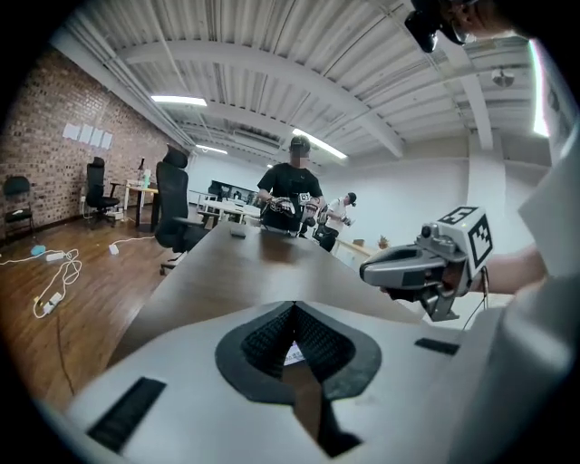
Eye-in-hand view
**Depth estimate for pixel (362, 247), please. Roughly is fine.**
2.0m

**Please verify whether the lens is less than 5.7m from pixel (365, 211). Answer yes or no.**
Yes

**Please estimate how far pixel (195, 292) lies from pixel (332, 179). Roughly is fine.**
4.6m

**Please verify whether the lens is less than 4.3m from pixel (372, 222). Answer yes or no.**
Yes

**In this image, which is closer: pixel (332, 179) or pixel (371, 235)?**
Pixel (371, 235)

